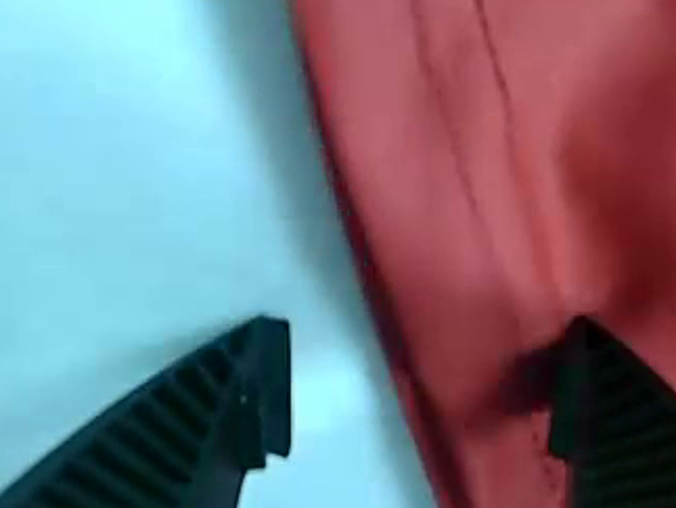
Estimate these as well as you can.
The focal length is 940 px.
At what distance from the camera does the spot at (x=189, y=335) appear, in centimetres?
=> 13.0 cm.
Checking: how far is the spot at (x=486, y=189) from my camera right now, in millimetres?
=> 120 mm.
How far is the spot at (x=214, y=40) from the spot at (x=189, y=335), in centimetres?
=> 4.1 cm.
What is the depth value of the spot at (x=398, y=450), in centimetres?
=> 14.0 cm.
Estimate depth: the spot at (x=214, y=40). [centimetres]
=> 11.3 cm.
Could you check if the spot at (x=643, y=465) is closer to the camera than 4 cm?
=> No.
